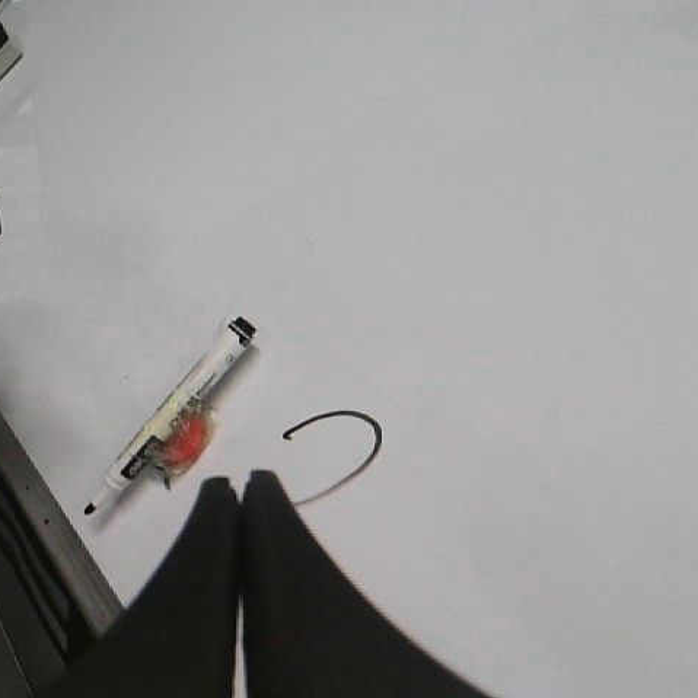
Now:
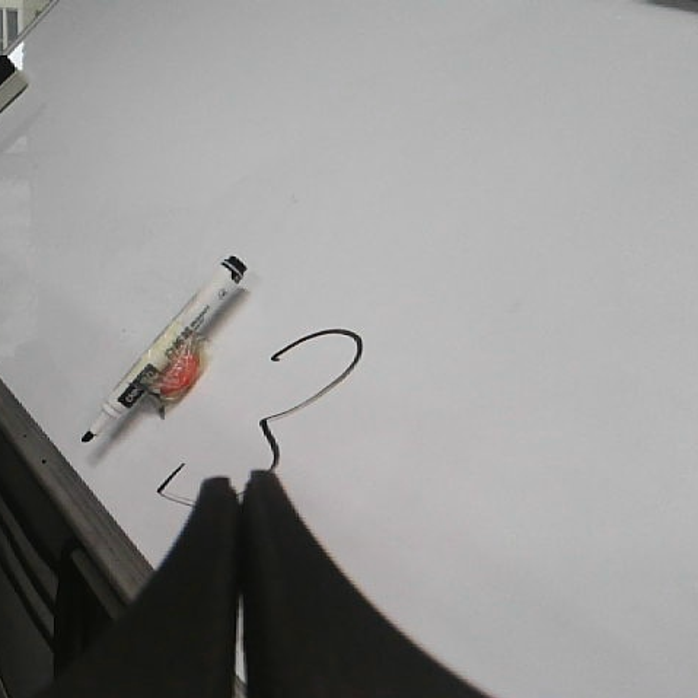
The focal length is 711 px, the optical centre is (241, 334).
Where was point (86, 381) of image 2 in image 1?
[89, 431]
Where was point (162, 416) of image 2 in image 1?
[167, 486]
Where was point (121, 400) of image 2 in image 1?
[124, 473]
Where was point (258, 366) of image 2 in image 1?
[269, 442]
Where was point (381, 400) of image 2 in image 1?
[400, 506]
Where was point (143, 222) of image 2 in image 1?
[146, 246]
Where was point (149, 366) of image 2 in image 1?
[152, 438]
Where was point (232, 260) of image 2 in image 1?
[240, 322]
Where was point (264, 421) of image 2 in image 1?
hidden
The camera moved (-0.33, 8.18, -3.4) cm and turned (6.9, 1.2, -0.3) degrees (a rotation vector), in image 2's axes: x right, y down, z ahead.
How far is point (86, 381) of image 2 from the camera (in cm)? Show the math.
Match in image 1: (89, 431)
Lens distortion: small
Corrected for the turn = (89, 431) rotated by (-6.9, -1.2, 0.3) degrees = (69, 520)
Shift in y = 520 - 381 = 139 px
Pixels from centre = 520 - 334 = 186 px
Depth = (focal length * move down - pixels from centre * move ahead) / shift = (711 * 8.18 - 186 * (-3.4)) / 139 = (5815.98 - (-632.4)) / 139 = 6448.38 / 139 = 46.4 cm
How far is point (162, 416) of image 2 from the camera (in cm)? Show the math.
Match in image 1: (167, 486)
Lens distortion: small
Corrected for the turn = (167, 486) rotated by (-6.9, -1.2, 0.3) degrees = (148, 578)
Shift in y = 578 - 416 = 162 px
Pixels from centre = 578 - 334 = 244 px
Depth = (focal length * move down - pixels from centre * move ahead) / shift = (711 * 8.18 - 244 * (-3.4)) / 162 = (5815.98 - (-829.6)) / 162 = 6645.58 / 162 = 41.0 cm
